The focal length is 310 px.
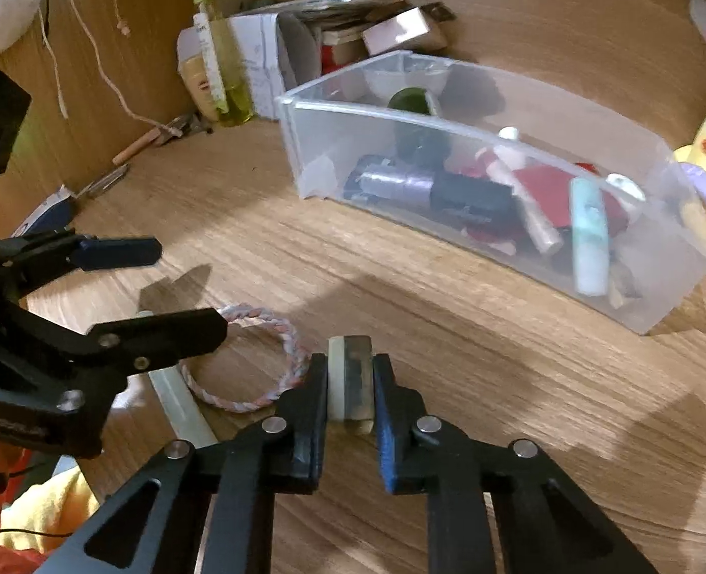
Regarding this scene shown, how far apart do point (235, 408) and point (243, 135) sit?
0.302 meters

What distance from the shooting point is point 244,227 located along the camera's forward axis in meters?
0.207

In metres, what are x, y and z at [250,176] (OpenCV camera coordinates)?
(-0.088, -0.096, 0.250)

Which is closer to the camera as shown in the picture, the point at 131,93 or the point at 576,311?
the point at 576,311

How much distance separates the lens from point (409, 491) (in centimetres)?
6.5

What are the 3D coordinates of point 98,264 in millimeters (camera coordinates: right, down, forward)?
(-143, -13, 134)

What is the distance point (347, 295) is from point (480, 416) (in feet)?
0.291

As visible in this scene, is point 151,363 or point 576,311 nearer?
point 151,363

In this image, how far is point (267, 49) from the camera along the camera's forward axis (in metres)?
0.245

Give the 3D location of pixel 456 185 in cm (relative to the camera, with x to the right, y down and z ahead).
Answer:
(5.2, -5.0, 14.5)

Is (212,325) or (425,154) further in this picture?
(425,154)

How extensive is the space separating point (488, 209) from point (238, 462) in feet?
0.488

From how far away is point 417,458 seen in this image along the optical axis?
2.72 inches

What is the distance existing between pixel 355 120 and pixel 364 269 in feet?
0.266

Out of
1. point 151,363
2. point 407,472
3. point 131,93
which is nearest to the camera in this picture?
point 407,472

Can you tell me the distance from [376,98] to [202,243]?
0.595ft

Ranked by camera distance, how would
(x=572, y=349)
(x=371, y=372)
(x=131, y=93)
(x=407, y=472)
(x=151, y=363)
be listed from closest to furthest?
1. (x=407, y=472)
2. (x=151, y=363)
3. (x=371, y=372)
4. (x=572, y=349)
5. (x=131, y=93)

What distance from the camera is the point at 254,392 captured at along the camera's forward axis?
13.3 centimetres

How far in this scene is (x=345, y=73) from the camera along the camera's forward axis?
0.189m

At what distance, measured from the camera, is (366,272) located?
0.171m

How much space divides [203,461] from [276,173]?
0.232 m

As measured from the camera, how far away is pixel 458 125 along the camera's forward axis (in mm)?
121

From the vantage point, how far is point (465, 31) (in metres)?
0.258
